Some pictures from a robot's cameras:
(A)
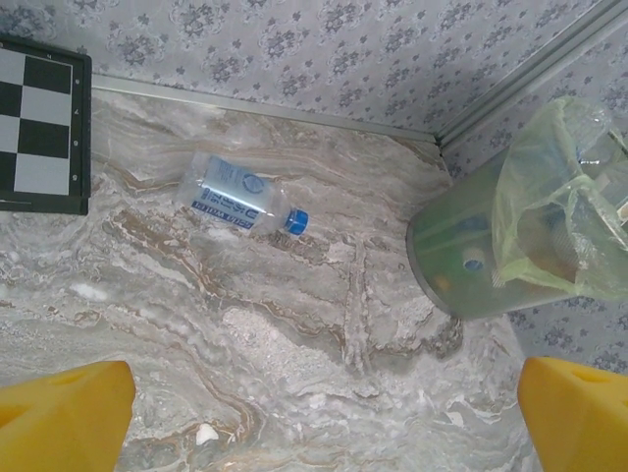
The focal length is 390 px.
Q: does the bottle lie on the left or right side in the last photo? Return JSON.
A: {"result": "left"}
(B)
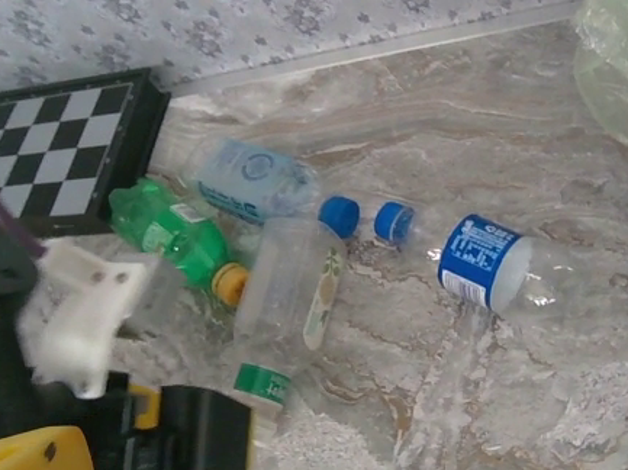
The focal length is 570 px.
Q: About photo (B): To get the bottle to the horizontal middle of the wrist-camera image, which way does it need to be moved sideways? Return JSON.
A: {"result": "left"}
